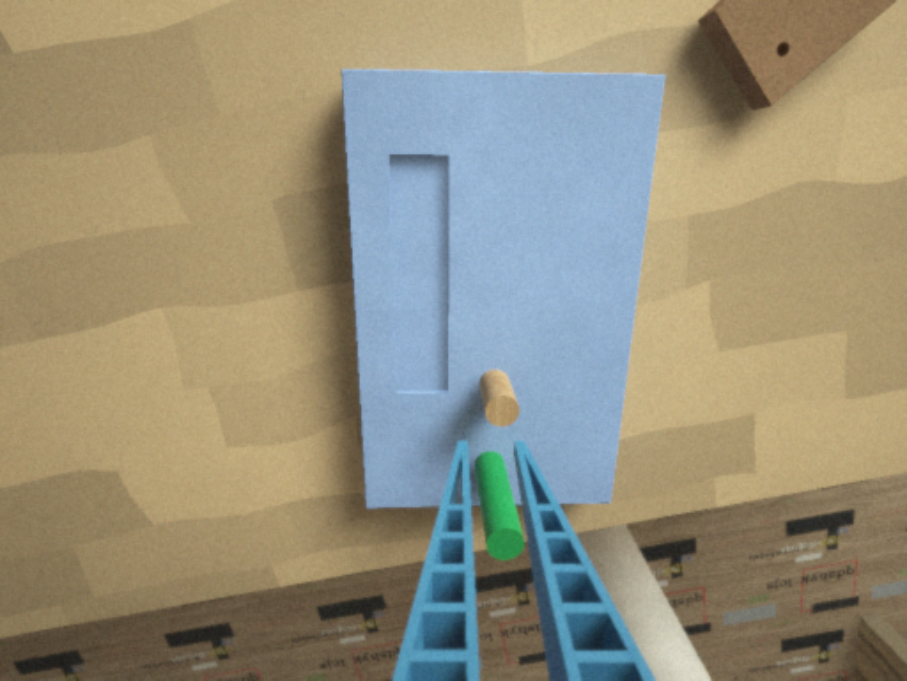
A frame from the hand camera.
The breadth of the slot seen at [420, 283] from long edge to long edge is 1 inch.
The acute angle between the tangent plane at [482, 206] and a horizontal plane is 0 deg.
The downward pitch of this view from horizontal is 71 deg.
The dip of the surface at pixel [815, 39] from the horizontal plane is 0 deg.
